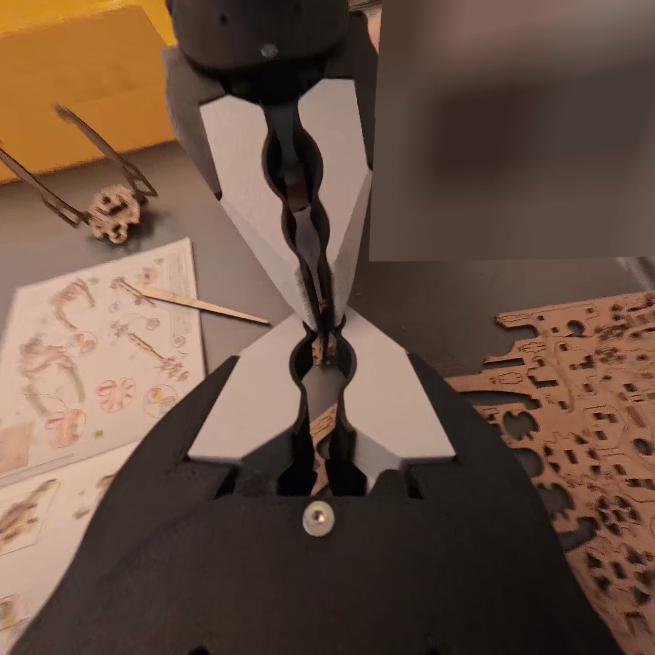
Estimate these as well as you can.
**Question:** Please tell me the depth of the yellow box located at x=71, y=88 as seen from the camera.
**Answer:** The camera is 9.8 inches from the yellow box located at x=71, y=88.

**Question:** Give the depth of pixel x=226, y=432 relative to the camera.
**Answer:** Roughly 2.8 inches.

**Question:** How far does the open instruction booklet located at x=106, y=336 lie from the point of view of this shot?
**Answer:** 7.7 inches from the camera.

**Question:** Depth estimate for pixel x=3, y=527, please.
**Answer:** About 5.2 inches.

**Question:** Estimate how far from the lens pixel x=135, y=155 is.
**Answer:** Close to 12.0 inches.

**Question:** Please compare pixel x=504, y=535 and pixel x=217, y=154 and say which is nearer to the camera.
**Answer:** That's pixel x=504, y=535.

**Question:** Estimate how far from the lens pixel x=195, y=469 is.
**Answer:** Somewhere near 2.4 inches.

